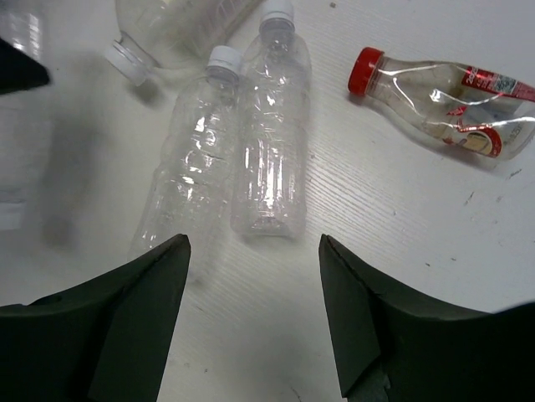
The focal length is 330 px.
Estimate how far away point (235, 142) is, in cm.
31.3
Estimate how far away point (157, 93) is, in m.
0.340
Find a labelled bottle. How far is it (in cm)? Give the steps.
Pixel: (188, 196)
Opposite edges: (162, 148), (231, 169)
Size in the image = √((231 - 162)² + (169 - 148)²) = 72 px
Physical size ≈ 6.9 cm
Depth = focal length · physical size / size in the image = 330 · 6.9 / 72 = 31.6 cm
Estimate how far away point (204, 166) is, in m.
0.312
